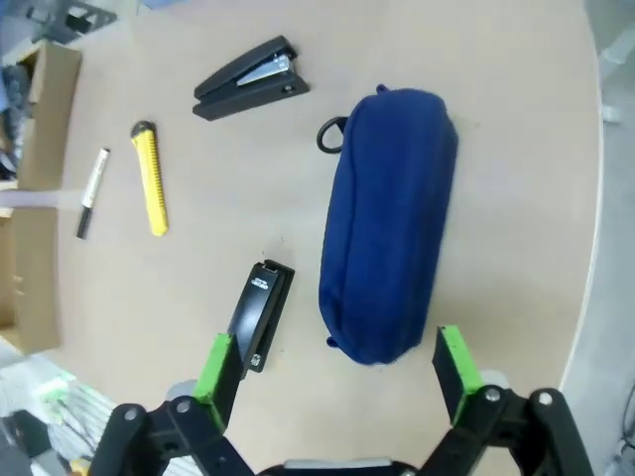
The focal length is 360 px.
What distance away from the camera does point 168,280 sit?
1.300ft

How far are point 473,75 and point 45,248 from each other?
2.061 feet

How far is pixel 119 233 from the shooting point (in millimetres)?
422

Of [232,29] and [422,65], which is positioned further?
[232,29]

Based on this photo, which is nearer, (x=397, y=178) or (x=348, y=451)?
(x=397, y=178)

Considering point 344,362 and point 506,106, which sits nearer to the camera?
point 506,106

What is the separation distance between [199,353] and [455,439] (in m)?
0.361

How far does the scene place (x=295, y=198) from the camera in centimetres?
34.2

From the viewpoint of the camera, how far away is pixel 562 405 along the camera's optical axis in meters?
0.079

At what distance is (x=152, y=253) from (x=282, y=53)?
27.5 cm

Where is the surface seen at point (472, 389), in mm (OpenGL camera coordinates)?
(47, -44, -95)

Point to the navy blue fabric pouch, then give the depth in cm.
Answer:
[388,238], 23.9 cm

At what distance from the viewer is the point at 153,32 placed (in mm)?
402

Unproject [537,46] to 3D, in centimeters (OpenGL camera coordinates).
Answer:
(21.1, 19.2, -26.1)

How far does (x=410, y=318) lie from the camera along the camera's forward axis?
0.250 meters

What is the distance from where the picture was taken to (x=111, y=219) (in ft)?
1.401

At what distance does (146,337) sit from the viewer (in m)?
0.414

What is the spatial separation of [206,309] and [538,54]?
1.436 feet
